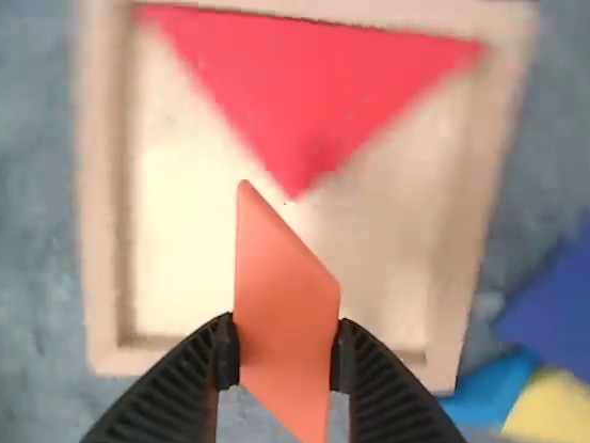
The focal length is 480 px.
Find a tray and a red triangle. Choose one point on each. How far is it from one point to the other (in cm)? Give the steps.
Tray: at (98, 214), depth ≈ 15.5 cm
Red triangle: at (306, 101), depth ≈ 14.3 cm
Difference across the image ≈ 7.3 cm
Depth difference = 15.5 - 14.3 = 1.2 cm
Distance = √(difference across the image² + depth difference²) = √(7.3² + 1.2²) = 7.4 cm
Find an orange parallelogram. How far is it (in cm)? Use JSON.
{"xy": [285, 283], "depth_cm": 11.9}
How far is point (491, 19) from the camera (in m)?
0.135
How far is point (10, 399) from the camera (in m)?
0.176
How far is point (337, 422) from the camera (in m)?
0.175
